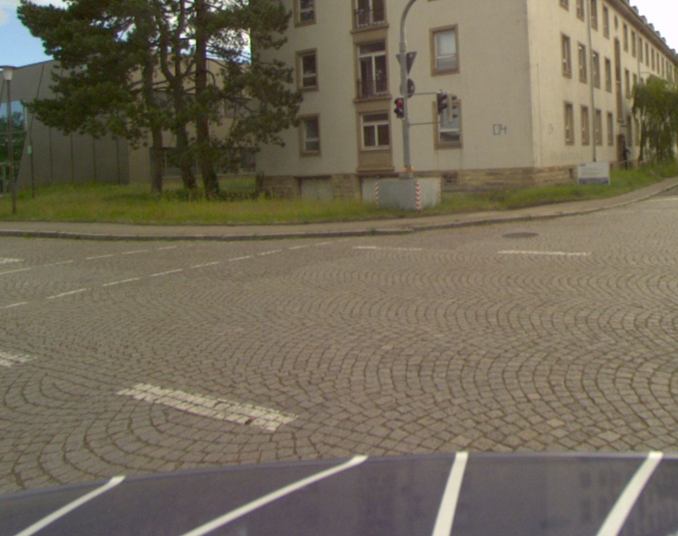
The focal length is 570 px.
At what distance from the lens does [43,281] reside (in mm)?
10552

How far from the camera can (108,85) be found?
96.7 feet

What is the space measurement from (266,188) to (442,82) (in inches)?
499

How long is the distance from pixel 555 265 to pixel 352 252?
4211 millimetres

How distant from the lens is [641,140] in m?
37.0

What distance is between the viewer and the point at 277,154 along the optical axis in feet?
108

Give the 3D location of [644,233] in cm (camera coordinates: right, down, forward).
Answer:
(624, -59, 1078)

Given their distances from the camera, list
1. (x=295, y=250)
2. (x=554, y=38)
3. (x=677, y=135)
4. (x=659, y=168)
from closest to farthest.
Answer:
1. (x=295, y=250)
2. (x=554, y=38)
3. (x=659, y=168)
4. (x=677, y=135)

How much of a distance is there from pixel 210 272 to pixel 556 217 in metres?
9.58

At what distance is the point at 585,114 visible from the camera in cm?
2929

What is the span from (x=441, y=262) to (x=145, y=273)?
16.1ft

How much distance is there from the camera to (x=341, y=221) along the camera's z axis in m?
16.1

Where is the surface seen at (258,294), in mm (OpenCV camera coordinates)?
(-952, 308, 8092)

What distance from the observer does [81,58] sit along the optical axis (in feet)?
91.4

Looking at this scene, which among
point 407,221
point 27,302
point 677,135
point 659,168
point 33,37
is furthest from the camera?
point 677,135

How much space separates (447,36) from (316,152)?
9.84m

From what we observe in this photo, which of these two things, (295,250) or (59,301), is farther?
(295,250)

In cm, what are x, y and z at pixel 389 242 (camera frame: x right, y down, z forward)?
(123, -57, 1302)

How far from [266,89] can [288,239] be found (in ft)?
45.3

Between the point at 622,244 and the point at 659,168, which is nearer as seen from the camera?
the point at 622,244

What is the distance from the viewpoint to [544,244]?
34.4ft

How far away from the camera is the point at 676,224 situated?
1176 centimetres

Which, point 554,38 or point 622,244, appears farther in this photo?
point 554,38
